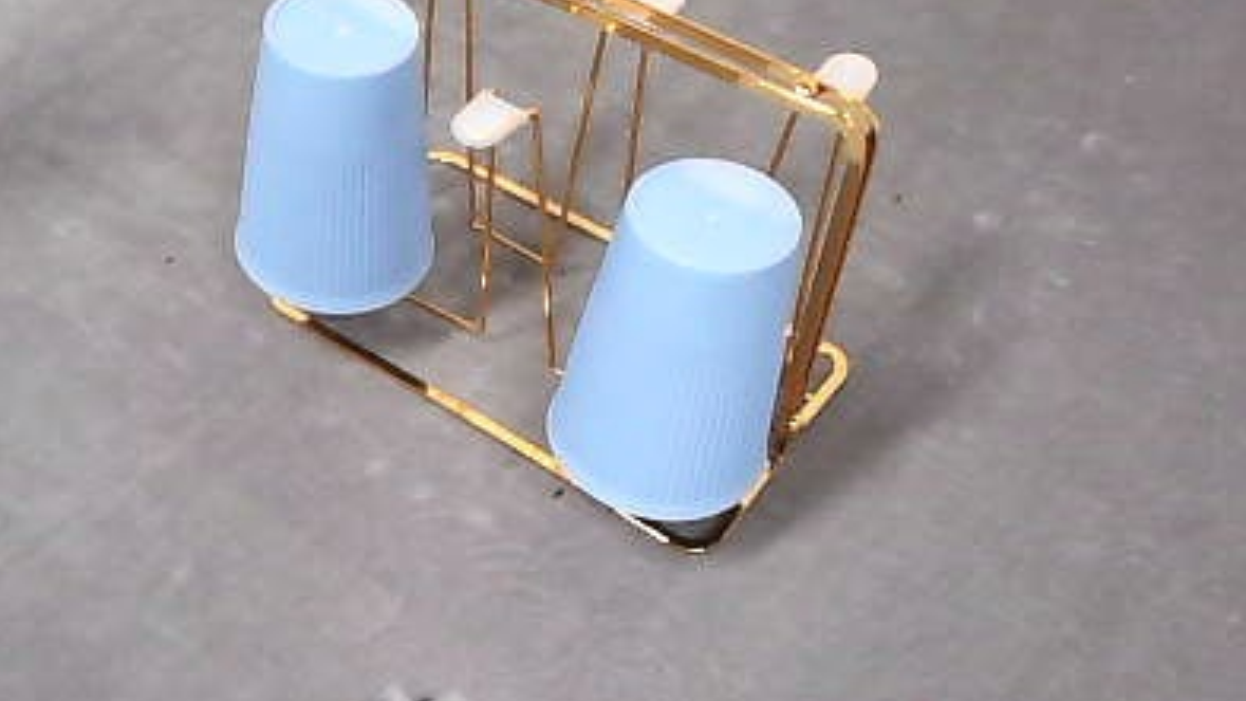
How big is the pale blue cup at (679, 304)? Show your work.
Physical span ~ 12.4 cm
Edges: (644, 514), (704, 161)
Span in pixels = sqrt((704 - 644)**2 + (514 - 161)**2) = 358 px
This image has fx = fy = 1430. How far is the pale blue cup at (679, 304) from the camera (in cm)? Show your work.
Distance = focal length * physical span / span in pixels = 1430 * 12.4 / 358 = 49.5 cm
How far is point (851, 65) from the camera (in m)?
0.483
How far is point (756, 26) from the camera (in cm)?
73.8
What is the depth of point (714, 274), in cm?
43.7
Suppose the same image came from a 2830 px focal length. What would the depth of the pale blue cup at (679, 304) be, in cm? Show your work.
Distance = focal length * physical span / span in pixels = 2830 * 12.4 / 358 = 98.0 cm
